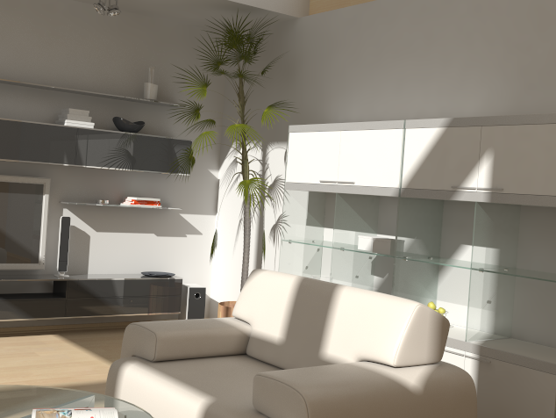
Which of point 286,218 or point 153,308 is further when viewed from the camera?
point 153,308

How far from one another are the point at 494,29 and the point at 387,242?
1479mm

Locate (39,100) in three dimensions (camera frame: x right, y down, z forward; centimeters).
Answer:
(-191, -87, 631)

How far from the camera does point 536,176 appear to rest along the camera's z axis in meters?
3.96

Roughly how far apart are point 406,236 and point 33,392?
97.1 inches

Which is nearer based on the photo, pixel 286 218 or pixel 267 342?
pixel 267 342

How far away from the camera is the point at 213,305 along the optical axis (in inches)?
286

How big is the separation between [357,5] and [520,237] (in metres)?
2.28

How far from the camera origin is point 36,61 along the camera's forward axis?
6.27m

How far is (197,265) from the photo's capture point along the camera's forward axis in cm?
723

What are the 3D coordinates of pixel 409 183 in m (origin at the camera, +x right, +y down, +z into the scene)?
(0.80, -0.15, 4.71)

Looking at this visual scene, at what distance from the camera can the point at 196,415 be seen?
9.97 feet

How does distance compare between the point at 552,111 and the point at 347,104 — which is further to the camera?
the point at 347,104

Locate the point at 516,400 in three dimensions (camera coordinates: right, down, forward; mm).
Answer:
(1240, 998, 4004)

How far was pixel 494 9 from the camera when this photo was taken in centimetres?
473

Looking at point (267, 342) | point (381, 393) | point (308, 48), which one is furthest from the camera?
point (308, 48)

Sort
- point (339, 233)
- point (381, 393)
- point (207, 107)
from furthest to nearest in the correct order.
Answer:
point (207, 107) → point (339, 233) → point (381, 393)

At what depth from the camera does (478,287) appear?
14.2ft

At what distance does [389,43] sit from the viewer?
5484 millimetres

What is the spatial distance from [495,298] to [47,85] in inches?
149

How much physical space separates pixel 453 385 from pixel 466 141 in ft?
5.50

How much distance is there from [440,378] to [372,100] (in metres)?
2.88

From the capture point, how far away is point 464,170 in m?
4.36
